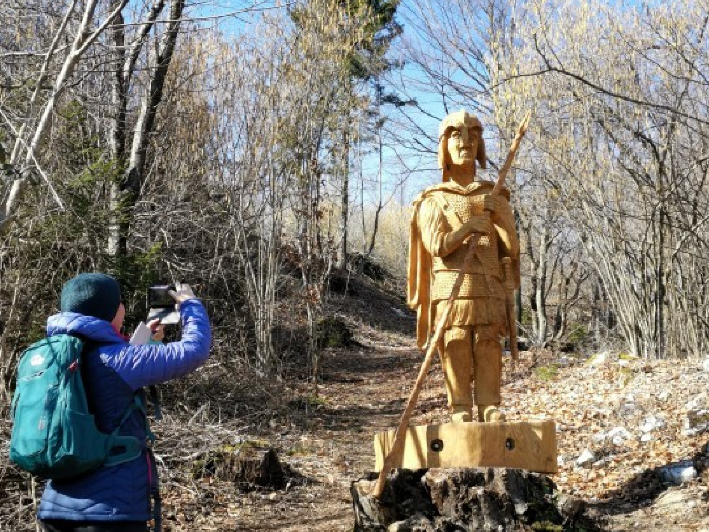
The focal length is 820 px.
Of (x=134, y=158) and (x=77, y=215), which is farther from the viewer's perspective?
(x=134, y=158)

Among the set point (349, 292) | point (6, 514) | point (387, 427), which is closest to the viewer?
point (6, 514)

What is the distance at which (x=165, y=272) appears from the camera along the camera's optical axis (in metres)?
9.51

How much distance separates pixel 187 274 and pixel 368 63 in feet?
37.5

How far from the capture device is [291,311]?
36.5 ft

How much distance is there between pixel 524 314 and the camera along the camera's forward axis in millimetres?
19081

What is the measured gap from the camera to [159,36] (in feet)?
21.5

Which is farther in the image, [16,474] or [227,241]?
[227,241]

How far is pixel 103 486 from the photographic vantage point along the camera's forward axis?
285 centimetres

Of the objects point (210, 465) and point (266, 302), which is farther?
point (266, 302)

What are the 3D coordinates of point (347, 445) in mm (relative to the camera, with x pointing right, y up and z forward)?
(-65, -1809, 8235)

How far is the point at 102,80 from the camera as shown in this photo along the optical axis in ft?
28.8

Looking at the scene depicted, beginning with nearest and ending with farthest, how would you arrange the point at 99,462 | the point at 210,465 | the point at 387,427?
the point at 99,462
the point at 210,465
the point at 387,427

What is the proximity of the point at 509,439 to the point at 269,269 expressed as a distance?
5.71 meters

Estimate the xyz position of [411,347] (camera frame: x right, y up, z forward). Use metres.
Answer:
(1.24, -1.77, 17.68)

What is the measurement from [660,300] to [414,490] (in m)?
5.77

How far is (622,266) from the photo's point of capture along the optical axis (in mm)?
9852

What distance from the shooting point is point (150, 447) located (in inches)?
126

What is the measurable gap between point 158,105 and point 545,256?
8953 millimetres

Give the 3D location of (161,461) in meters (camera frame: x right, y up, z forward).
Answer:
(-1.49, -1.51, 6.37)

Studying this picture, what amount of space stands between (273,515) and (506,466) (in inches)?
79.9

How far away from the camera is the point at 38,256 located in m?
6.47

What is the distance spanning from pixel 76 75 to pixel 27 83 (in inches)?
126
